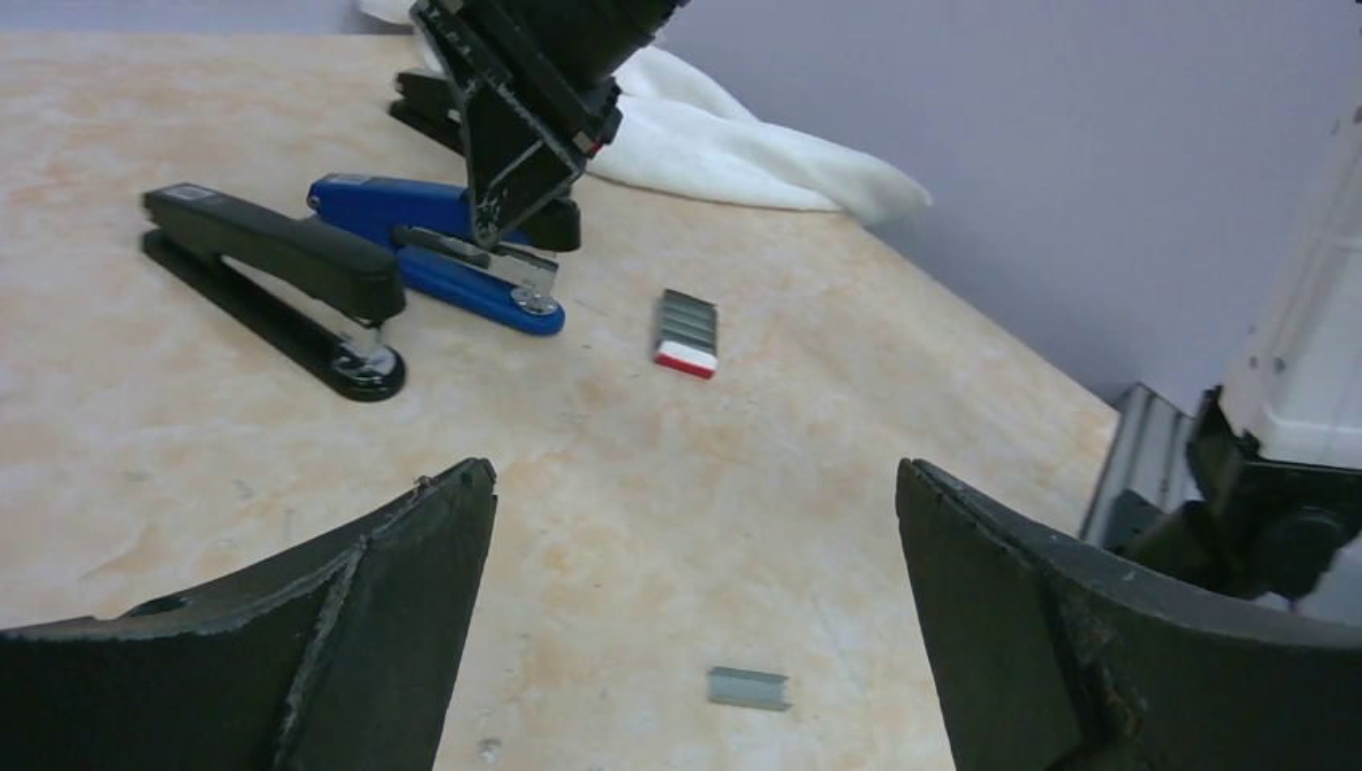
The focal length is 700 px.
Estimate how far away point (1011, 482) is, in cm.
48.8
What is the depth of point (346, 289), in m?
0.302
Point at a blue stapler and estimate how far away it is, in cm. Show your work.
Position in the image: (403, 212)
Edge pixels: (434, 297), (447, 186)
Apparent size = √((447 - 434)² + (297 - 186)²) = 112 px
Real size ≈ 6.4 cm
Distance = focal length × real size / apparent size = 700 × 6.4 / 112 = 40.0 cm
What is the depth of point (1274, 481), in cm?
34.8
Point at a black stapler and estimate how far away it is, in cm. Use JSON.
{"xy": [214, 225], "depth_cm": 32.4}
